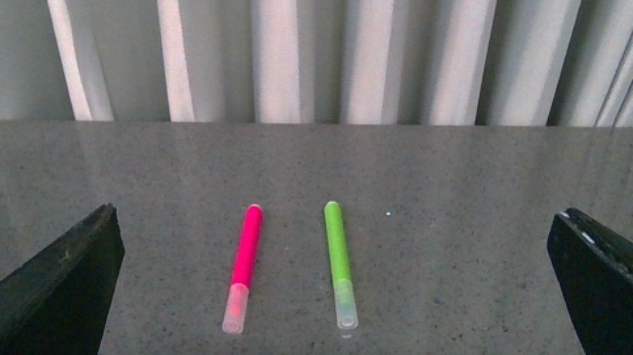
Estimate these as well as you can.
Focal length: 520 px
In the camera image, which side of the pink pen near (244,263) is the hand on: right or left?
Right.
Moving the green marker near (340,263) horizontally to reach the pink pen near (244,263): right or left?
Left.
